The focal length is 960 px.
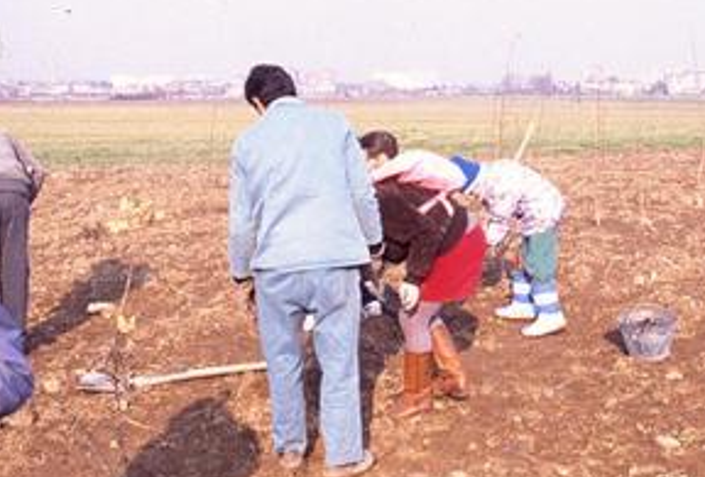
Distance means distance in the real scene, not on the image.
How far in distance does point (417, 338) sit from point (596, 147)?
25294 millimetres

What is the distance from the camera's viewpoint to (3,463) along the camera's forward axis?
570 cm

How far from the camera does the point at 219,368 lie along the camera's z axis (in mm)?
6740

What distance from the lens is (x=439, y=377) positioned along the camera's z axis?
20.3 feet

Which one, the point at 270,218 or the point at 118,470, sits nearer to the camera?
the point at 270,218

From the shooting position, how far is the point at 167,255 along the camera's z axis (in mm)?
11497

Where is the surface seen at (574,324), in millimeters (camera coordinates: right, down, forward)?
(1859, 719, 7922)

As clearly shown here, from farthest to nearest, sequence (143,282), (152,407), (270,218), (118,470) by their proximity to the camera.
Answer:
1. (143,282)
2. (152,407)
3. (118,470)
4. (270,218)

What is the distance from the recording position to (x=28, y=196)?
7.26 meters

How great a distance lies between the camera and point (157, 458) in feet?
18.4

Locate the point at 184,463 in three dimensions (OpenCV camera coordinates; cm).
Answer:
(-93, 126, 552)

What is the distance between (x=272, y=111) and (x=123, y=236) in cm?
882

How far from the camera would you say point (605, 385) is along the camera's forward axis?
6.35 m

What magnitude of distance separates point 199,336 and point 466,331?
7.20 ft

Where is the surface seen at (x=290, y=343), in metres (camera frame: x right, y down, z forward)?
(-0.31, 0.53, 4.88)

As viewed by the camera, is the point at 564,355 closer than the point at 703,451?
No

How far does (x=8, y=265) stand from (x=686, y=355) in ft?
16.4

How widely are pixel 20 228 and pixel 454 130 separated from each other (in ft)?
117

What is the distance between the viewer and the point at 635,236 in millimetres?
11612

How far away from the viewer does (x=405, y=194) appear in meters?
5.54

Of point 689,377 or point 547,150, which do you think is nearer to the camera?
point 689,377

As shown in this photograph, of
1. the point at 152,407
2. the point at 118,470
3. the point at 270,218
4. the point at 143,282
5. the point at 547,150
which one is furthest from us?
the point at 547,150

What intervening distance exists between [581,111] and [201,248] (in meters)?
57.6
